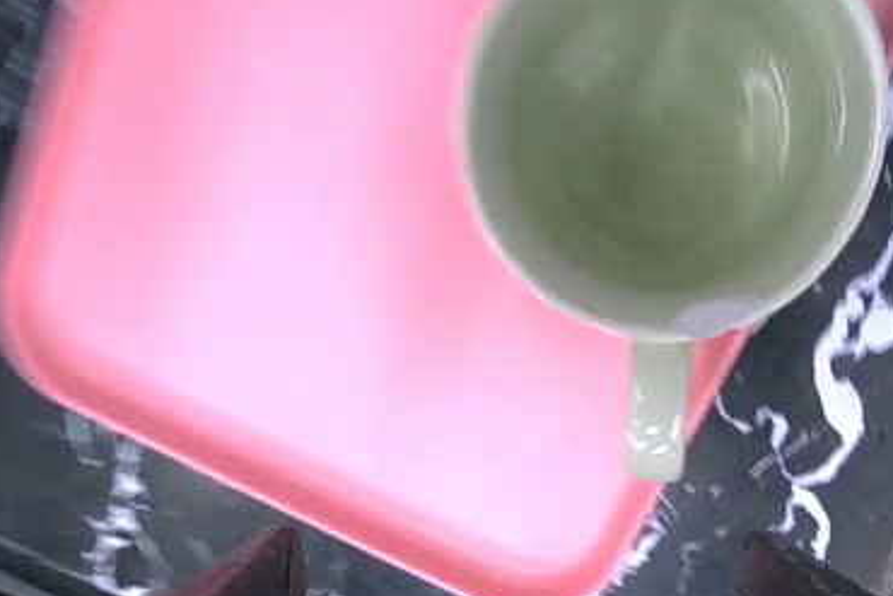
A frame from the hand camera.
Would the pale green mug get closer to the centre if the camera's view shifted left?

no

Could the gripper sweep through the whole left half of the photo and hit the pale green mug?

no

